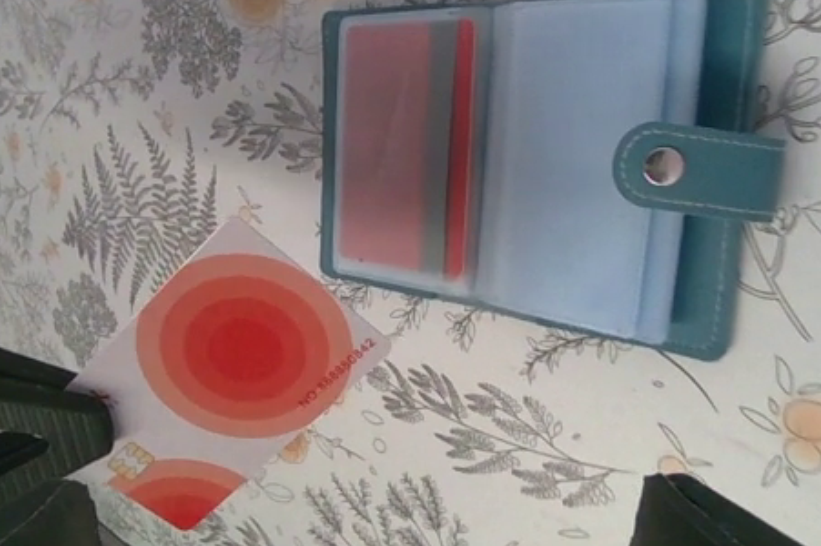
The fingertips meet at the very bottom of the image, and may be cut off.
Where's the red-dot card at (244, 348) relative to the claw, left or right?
Left
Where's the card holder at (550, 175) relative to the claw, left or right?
Right
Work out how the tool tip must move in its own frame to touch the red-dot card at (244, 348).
0.032 m left; 0.034 m down; 0.089 m forward
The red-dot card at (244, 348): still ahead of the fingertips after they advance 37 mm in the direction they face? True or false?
True
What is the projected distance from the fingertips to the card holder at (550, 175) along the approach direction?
~0.152 m
